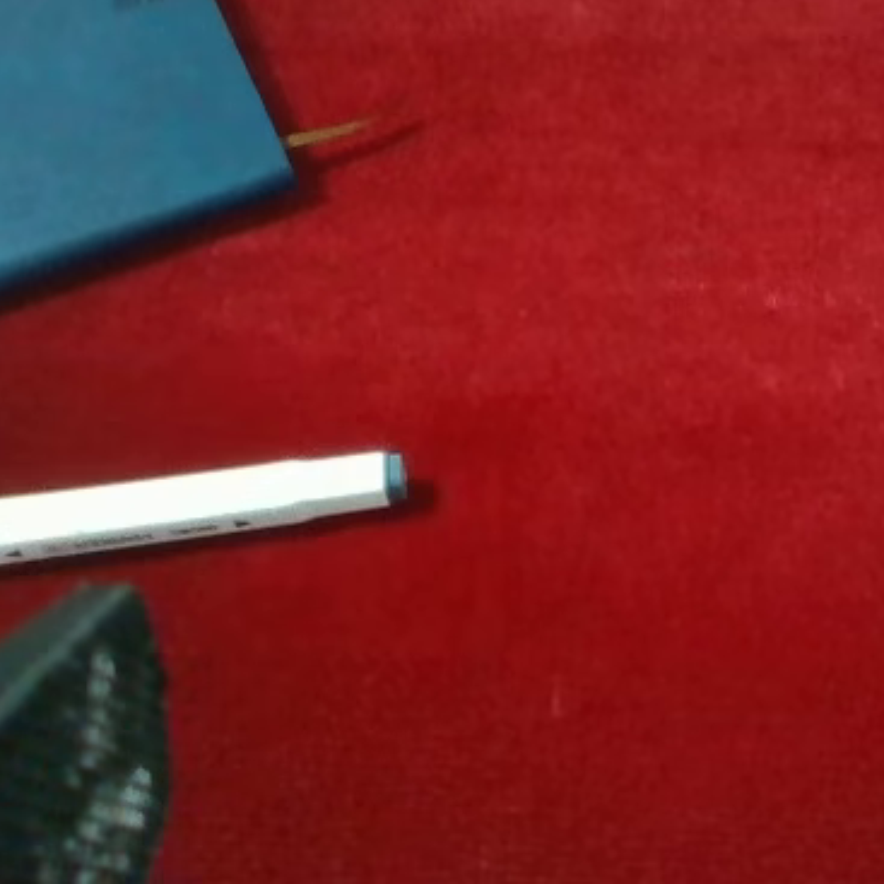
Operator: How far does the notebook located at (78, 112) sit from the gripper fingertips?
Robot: approximately 17.6 inches
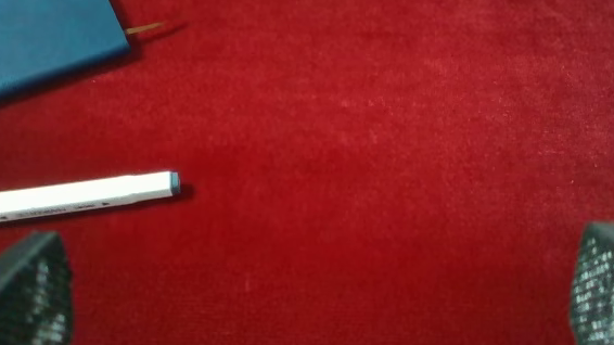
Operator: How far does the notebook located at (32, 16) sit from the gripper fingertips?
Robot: approximately 17.7 inches
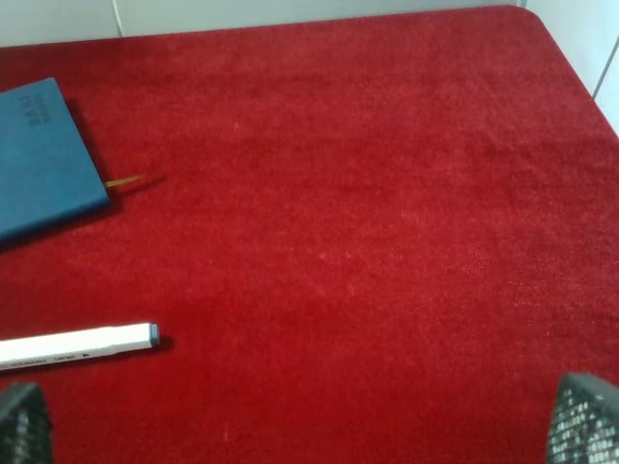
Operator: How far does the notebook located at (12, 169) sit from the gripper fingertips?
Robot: approximately 17.7 inches
